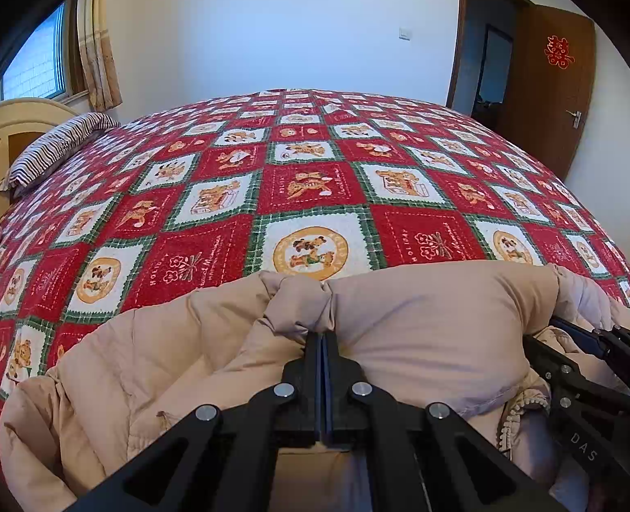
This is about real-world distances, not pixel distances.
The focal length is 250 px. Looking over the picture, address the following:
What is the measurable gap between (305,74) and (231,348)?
6.165ft

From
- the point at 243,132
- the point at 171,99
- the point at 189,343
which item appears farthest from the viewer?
the point at 171,99

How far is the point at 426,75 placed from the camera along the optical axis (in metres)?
1.43

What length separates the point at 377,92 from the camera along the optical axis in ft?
5.08

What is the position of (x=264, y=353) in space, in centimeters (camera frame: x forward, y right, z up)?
(9.9, -2.1, -4.1)

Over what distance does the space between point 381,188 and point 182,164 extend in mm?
271

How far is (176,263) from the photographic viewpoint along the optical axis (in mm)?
173

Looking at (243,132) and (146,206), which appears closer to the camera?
(146,206)

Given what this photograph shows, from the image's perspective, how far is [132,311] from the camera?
0.11 meters

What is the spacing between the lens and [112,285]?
157 millimetres

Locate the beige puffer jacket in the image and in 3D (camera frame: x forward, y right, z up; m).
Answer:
(416, 320), at (0.099, 0.044, -0.027)

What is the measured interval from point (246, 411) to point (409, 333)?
0.07m

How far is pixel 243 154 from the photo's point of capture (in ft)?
1.02

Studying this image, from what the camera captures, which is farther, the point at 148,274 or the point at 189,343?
the point at 148,274

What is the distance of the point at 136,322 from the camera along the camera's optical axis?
0.10 metres

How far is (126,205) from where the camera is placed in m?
0.24

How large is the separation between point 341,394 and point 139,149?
22.01 inches

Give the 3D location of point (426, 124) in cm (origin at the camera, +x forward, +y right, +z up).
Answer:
(50.0, 26.4, 32.0)
